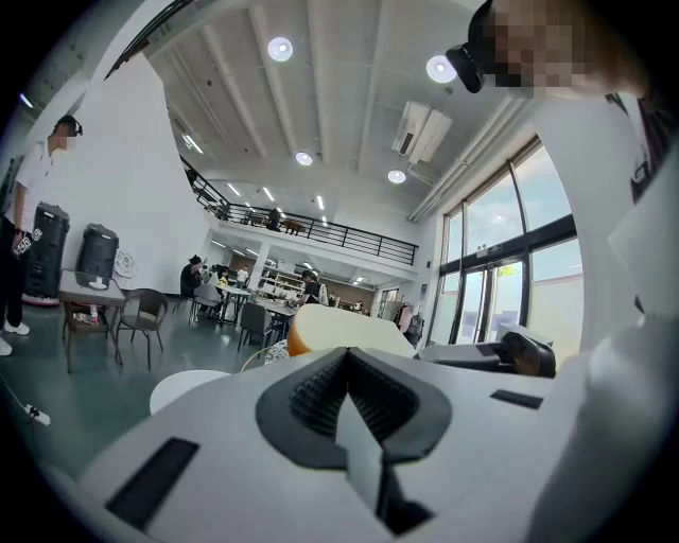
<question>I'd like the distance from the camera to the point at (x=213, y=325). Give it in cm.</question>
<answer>Maybe 248.6 centimetres.</answer>
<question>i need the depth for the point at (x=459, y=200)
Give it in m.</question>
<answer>Roughly 3.450 metres from the viewpoint.</answer>
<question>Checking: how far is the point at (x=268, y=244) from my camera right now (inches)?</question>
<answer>199.2 inches.</answer>
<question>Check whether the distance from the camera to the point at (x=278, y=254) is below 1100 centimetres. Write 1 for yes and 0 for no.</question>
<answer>1</answer>
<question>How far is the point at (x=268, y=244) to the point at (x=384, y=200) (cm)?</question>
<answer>Around 437.7 centimetres.</answer>
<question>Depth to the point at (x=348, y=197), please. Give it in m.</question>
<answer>5.604 metres, roughly.</answer>
